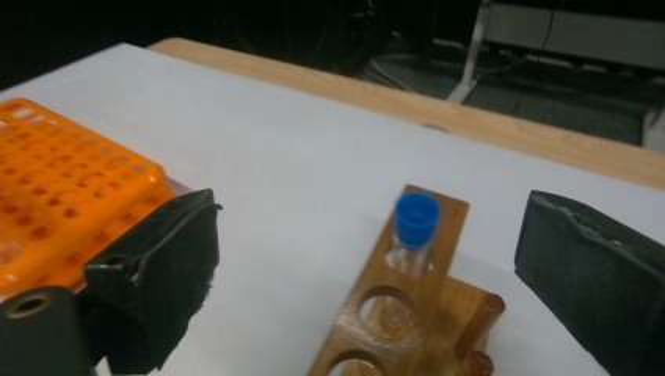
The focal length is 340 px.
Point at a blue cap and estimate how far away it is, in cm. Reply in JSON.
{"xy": [416, 209], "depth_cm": 12.3}
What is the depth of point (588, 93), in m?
1.59
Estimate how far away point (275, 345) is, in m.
0.21
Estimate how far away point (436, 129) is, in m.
0.41
